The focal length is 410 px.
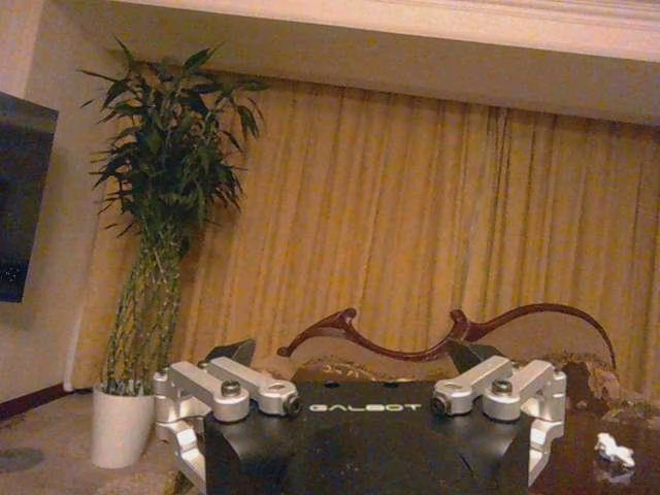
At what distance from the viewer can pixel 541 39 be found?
193.6 centimetres

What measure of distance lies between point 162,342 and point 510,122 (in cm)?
256.3

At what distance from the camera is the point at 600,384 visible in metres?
1.757

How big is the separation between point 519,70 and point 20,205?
8.535 ft

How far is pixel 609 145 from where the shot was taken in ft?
8.786

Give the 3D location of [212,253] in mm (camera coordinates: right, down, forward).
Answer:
(-797, 4, 2717)

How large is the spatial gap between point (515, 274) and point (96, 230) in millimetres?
2804

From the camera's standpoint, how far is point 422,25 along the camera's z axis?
197.2 cm

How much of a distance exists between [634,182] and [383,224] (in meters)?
1.677

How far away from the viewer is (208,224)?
2632mm

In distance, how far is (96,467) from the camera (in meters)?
1.886

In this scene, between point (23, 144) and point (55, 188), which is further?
point (55, 188)

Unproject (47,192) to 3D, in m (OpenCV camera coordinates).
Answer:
(-1.631, -0.346, 2.309)

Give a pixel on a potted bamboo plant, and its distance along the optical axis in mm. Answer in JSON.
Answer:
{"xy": [155, 267], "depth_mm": 2059}

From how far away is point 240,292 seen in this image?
270.1 centimetres

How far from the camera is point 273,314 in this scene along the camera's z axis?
8.819 ft

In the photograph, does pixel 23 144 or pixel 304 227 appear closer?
pixel 23 144

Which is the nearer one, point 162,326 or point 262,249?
point 162,326
